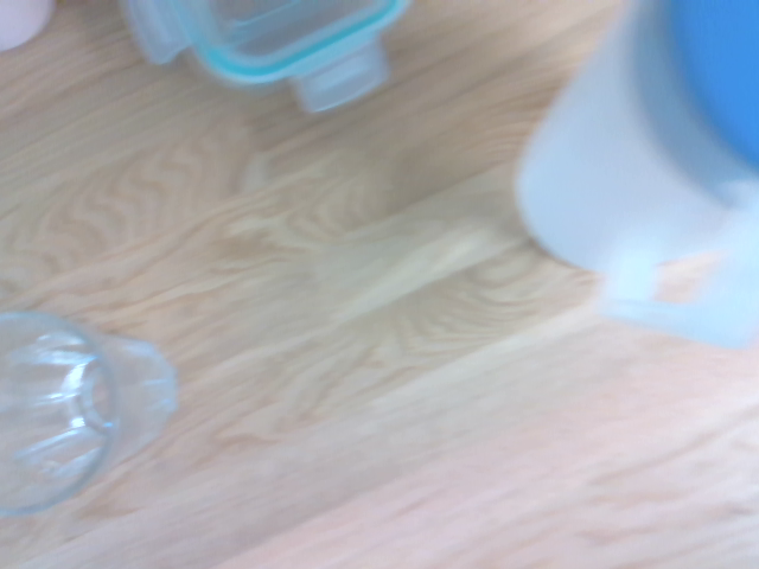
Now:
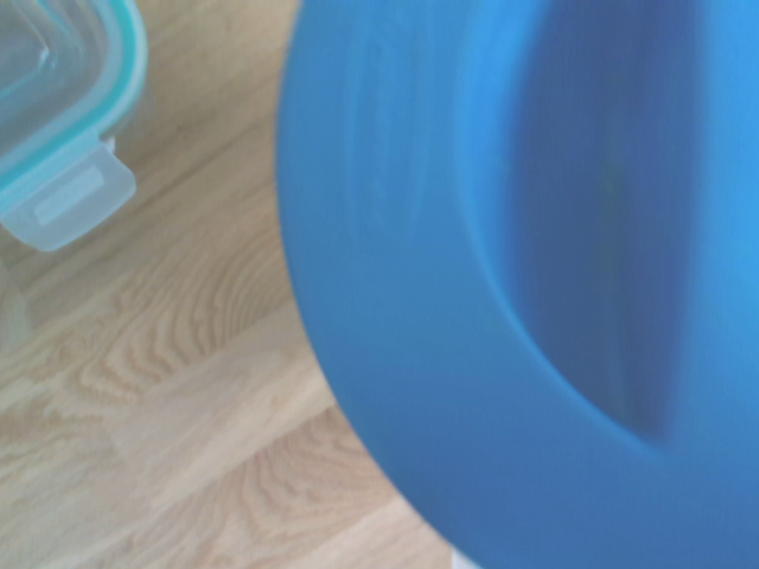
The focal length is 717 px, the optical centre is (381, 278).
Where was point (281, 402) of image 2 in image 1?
[437, 258]
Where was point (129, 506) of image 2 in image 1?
[318, 315]
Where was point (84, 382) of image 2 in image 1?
[297, 223]
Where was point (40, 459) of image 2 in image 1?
[258, 272]
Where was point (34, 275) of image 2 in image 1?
[272, 141]
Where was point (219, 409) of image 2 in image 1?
[392, 256]
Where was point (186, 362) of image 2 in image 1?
[372, 219]
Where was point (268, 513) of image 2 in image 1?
[417, 335]
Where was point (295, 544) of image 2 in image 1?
[434, 360]
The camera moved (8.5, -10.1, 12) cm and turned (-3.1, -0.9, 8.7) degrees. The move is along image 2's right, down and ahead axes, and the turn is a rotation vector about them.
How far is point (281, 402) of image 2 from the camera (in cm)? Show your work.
In image 1: (437, 258)
Lens distortion: small
Corrected for the turn = (437, 258) rotated by (3.1, 0.9, -8.7) degrees = (442, 210)
Disparity in y = 210 - 402 = -192 px
Pixels from centre = 210 - 278 = -68 px
Depth = (focal length · move down - pixels from centre · move ahead) / disparity = (717 · (-10.1) - (-68) · 12) / (-192) = (-7241.7 - (-816)) / (-192) = -6425.7 / (-192) = 33.5 cm
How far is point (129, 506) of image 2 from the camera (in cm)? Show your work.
In image 1: (318, 315)
Lens distortion: small
Corrected for the turn = (318, 315) rotated by (3.1, 0.9, -8.7) degrees = (333, 285)
Disparity in y = 285 - 506 = -221 px
Pixels from centre = 285 - 278 = 7 px
Depth = (focal length · move down - pixels from centre · move ahead) / disparity = (717 · (-10.1) - 7 · 12) / (-221) = (-7241.7 - 84) / (-221) = -7325.7 / (-221) = 33.1 cm
